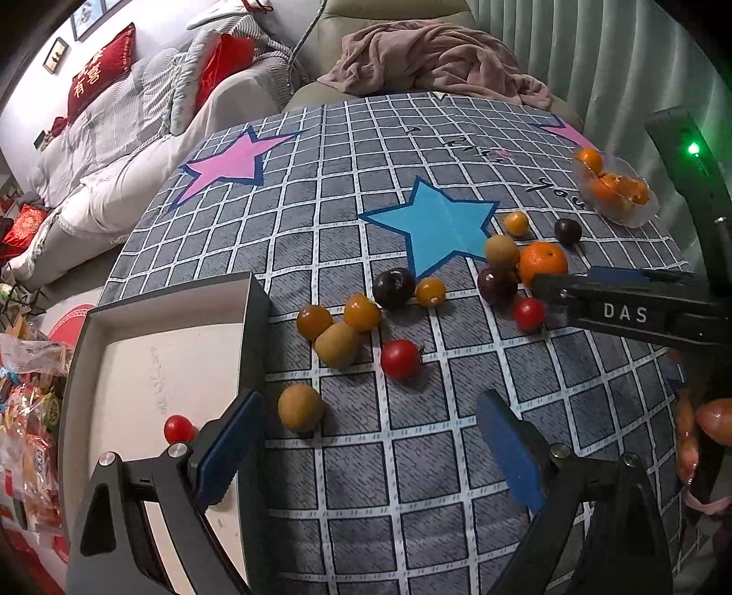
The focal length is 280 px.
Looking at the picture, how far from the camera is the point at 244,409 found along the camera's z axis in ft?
0.311

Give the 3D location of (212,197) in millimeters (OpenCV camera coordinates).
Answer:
(-195, -145, 292)

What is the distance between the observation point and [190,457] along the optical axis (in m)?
0.066

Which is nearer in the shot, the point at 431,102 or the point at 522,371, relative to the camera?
the point at 522,371

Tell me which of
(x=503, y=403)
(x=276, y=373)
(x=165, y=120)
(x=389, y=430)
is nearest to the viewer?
(x=503, y=403)

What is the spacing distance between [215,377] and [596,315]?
0.225 meters

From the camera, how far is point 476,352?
0.168m

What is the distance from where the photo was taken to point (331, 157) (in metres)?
0.304

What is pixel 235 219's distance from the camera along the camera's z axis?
26.0 centimetres

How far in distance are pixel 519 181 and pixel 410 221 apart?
153 mm

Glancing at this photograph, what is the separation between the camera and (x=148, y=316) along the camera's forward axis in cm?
18.9

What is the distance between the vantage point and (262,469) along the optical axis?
0.442 ft

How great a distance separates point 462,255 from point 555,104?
2.980ft

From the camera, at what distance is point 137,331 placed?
193 millimetres

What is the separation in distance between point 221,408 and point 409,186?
25.3 cm

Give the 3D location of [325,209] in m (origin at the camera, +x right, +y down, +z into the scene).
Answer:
(-0.041, -0.096, 0.248)

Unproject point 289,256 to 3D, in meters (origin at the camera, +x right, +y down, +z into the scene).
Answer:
(-0.065, -0.047, 0.222)

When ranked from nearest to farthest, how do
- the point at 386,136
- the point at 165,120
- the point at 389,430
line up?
the point at 389,430 < the point at 386,136 < the point at 165,120

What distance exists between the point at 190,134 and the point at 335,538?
1.068m

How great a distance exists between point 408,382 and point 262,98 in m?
0.872

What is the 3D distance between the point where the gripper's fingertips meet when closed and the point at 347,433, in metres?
0.040

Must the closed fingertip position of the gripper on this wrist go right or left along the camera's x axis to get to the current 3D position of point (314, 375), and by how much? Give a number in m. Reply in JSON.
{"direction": "left", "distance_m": 0.034}

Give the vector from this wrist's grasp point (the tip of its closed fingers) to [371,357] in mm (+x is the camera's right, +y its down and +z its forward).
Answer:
(1, -7, 42)

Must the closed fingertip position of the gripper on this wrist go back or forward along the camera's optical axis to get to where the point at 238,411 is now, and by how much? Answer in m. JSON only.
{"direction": "back", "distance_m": 0.038}

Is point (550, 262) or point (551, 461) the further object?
point (550, 262)

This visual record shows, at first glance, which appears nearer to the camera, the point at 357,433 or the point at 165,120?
the point at 357,433

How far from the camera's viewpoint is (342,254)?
0.219 m
